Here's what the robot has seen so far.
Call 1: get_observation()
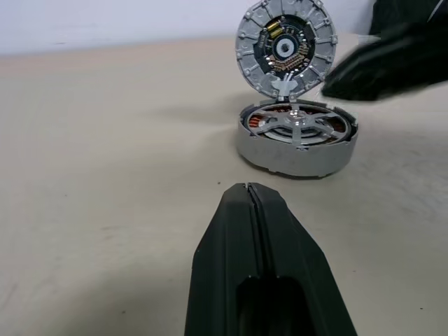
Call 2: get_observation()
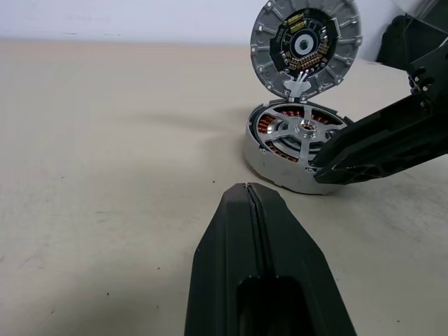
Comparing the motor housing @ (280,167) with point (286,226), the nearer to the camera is point (286,226).
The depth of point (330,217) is 18 cm.
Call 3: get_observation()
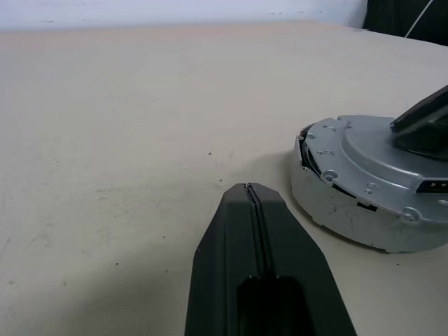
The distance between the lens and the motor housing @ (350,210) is 13 cm.
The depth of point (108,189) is 16 cm.
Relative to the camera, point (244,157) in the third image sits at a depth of 20 cm.
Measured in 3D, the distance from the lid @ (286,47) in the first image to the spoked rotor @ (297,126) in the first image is 8 cm.
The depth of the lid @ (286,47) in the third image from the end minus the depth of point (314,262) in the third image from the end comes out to 18 cm.
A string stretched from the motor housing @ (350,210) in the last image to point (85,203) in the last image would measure 14 cm.
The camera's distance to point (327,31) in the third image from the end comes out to 23 cm.
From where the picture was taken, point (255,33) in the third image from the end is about 24 cm away.
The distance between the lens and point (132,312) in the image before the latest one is 11 cm.
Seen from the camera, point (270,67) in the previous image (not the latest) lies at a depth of 23 cm.
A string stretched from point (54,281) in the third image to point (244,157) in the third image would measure 13 cm.
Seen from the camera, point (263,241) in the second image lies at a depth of 6 cm.
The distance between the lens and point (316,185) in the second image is 19 cm.
